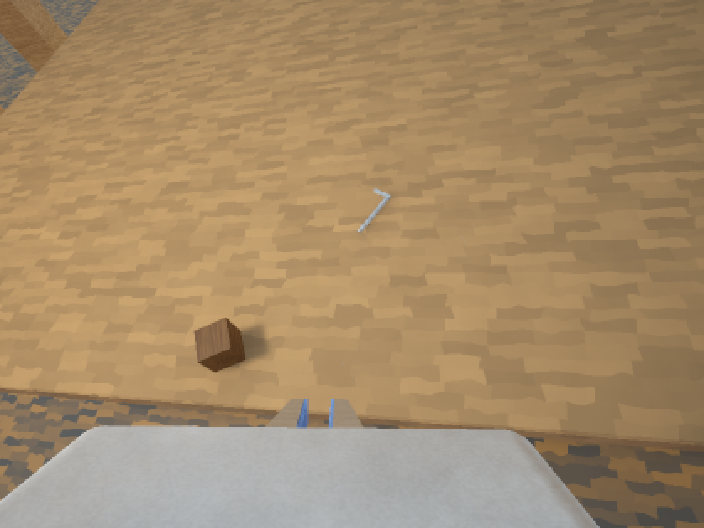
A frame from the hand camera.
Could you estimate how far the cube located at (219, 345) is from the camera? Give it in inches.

About 14.3 inches.

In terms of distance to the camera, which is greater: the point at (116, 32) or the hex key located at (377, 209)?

The point at (116, 32).

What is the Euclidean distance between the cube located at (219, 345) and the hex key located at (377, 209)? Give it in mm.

About 215 millimeters.

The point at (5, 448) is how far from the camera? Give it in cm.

About 111.3 centimeters.

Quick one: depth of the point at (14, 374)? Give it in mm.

About 436 millimeters.

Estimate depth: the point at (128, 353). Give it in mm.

About 418 millimeters.

